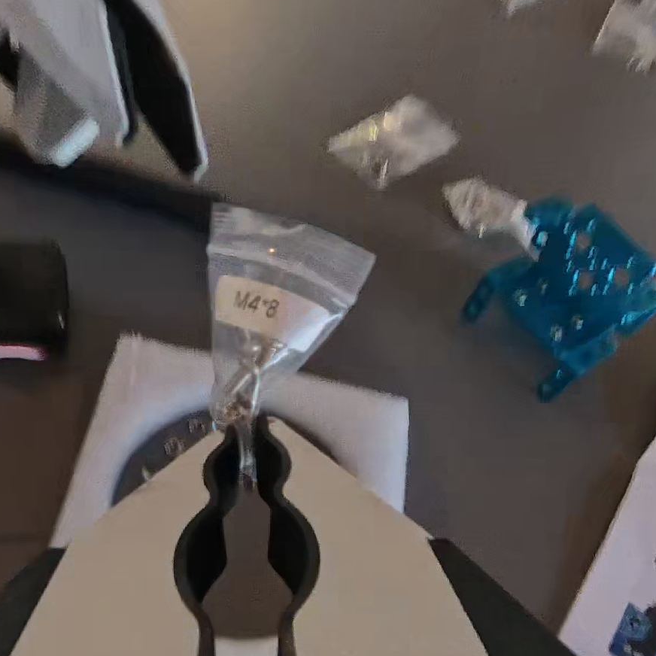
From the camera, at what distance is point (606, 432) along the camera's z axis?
277mm

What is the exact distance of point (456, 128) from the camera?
39.7 cm

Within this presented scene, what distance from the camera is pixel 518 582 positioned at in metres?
0.219

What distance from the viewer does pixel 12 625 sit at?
69 mm

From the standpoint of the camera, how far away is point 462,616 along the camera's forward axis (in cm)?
7.8

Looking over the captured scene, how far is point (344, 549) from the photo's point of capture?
8.9cm

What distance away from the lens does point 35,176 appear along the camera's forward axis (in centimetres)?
29.1

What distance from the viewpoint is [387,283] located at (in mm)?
304

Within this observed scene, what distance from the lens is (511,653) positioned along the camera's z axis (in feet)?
0.237
